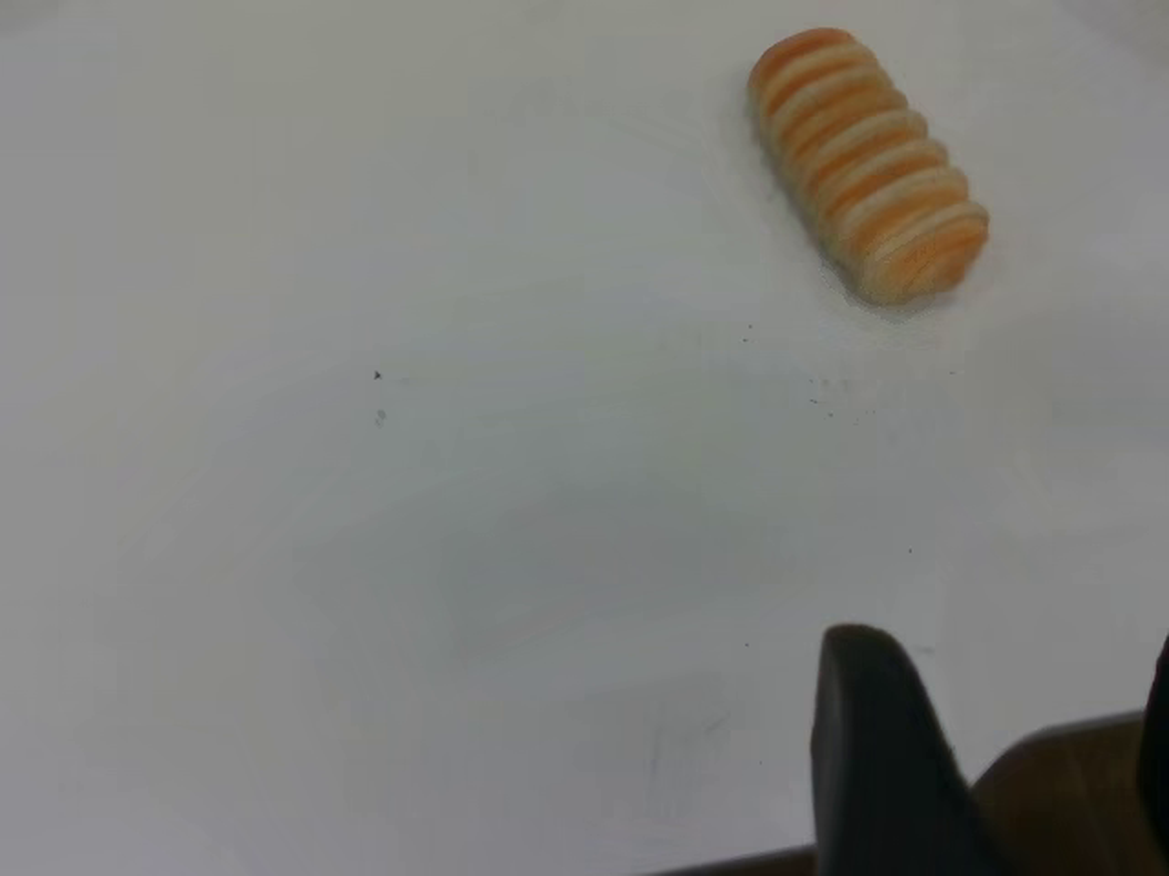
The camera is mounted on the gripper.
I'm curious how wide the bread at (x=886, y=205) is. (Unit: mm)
64 mm
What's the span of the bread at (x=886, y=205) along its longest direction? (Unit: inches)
5.5 in
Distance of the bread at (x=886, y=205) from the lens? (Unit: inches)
18.7 in
